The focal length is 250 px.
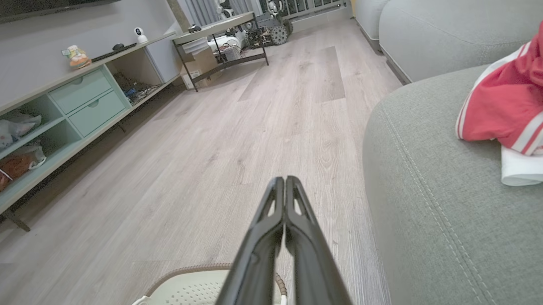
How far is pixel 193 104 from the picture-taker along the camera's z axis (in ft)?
6.79

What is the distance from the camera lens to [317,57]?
2125mm

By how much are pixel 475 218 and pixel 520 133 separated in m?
0.09

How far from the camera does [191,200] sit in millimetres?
981

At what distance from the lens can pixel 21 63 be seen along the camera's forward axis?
1.50 meters

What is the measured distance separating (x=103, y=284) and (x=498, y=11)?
4.670 feet

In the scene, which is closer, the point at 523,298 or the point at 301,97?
the point at 523,298

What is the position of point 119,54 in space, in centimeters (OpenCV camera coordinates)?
(-107.8, -69.8, 178.2)

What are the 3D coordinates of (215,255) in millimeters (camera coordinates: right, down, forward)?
(-160, 295, 733)

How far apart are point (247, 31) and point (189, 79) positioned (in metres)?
1.44

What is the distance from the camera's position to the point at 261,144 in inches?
46.10

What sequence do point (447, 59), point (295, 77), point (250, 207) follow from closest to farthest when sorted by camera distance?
point (447, 59), point (250, 207), point (295, 77)

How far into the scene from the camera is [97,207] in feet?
3.84

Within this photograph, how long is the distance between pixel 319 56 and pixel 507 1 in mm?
1514

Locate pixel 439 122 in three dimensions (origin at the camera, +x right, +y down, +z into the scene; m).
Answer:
(0.233, -0.042, 0.333)

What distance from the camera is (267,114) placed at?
4.728 feet

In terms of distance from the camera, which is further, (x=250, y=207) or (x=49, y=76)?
(x=49, y=76)

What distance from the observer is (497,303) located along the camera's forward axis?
17.6cm

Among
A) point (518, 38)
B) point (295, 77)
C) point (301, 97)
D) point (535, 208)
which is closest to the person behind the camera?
point (535, 208)

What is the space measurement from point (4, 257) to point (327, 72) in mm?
1953

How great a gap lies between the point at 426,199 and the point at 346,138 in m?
0.76

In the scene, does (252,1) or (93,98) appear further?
(252,1)

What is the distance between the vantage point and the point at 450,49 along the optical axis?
0.65m
